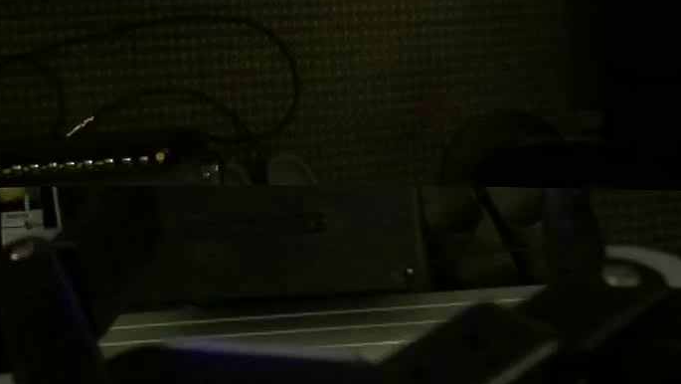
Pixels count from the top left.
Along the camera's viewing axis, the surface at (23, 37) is 128 centimetres out.
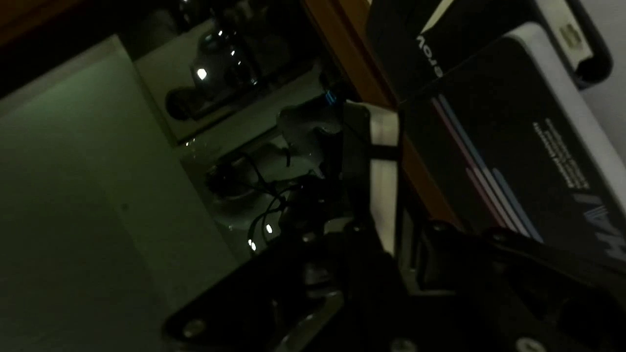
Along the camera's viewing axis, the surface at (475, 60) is 19 centimetres out.
